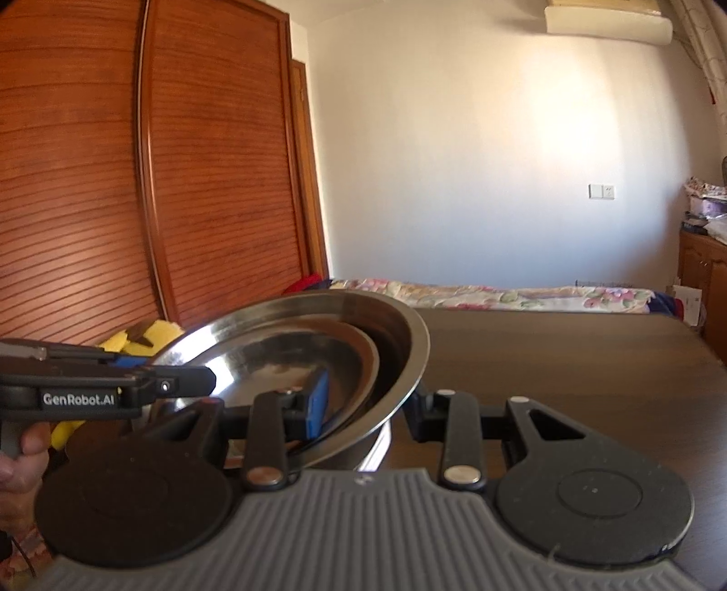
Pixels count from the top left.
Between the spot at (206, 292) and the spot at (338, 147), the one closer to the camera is the spot at (206, 292).
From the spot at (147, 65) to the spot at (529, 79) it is 6.5 ft.
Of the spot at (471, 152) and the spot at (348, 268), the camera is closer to the spot at (471, 152).
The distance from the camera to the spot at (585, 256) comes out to 5.7 ft.
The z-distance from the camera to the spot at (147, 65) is 2.2 ft.
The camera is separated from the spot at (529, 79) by 5.1 ft.
